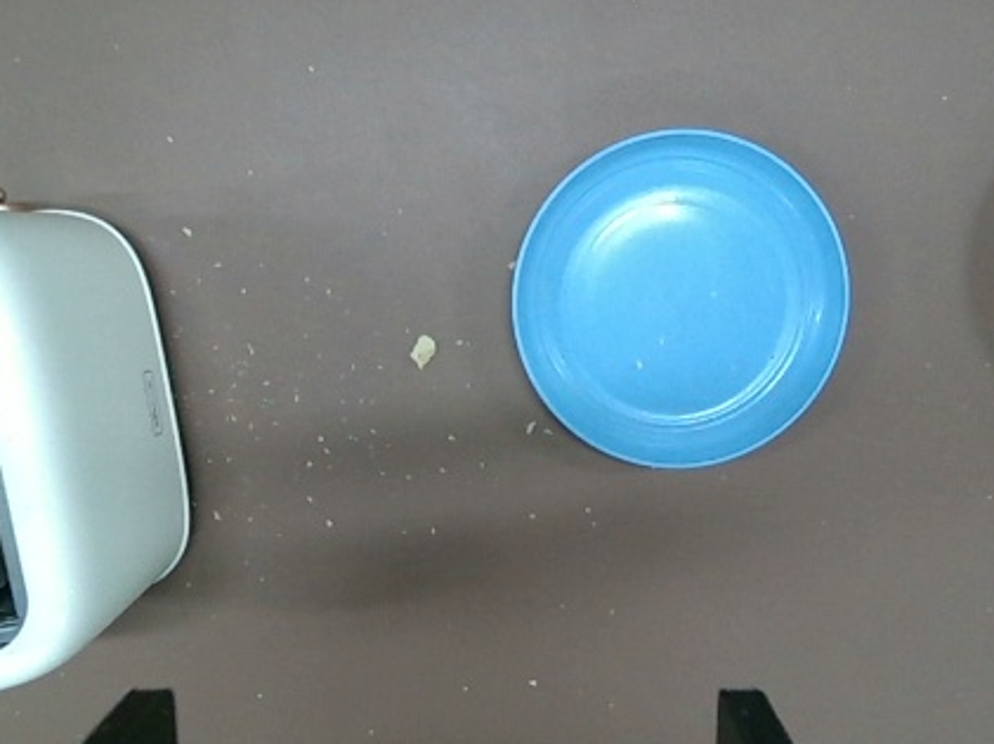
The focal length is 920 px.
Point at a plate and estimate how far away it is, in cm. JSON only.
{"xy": [681, 291], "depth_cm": 54.8}
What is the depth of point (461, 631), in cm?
58.3
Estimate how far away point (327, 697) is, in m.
0.59
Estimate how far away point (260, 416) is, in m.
0.56
